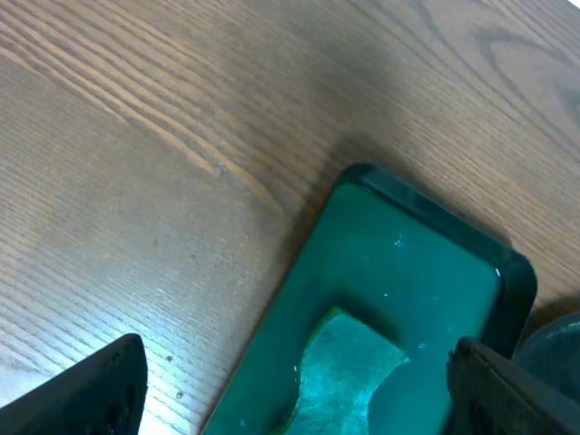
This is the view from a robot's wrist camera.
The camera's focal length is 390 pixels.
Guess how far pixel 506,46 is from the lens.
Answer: 38.5 cm
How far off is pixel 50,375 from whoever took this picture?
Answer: 27.6 cm
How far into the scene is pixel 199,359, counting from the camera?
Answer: 29.5 cm
